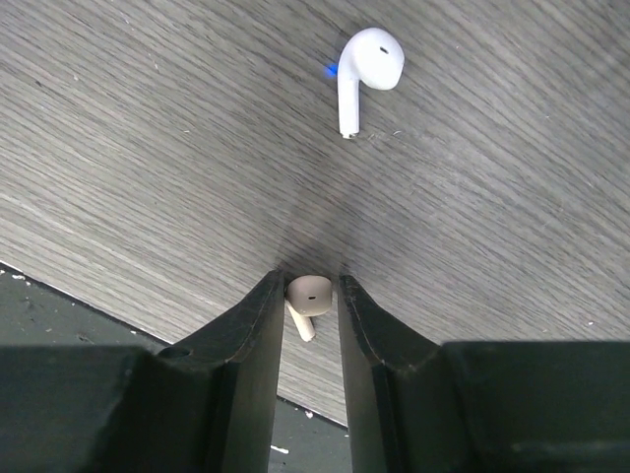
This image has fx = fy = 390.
Input: The surface at (277, 452) and the surface at (486, 157): distance in mm? Answer in JSON.
Output: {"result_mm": 170}
Input: what's the real distance the surface at (127, 171) to the surface at (194, 51)
(Unit: mm) Answer in JSON.
Output: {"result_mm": 47}
Input: Give me the range from the camera to the surface at (167, 338). (Unit: mm) Answer in JSON.
Output: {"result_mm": 164}
Input: What's the distance from my viewpoint to the surface at (277, 452) in mm? Answer in JSON.
Output: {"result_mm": 195}
Input: Distance of the surface at (215, 157) from the lens in mm? Answer in JSON.
Output: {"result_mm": 130}
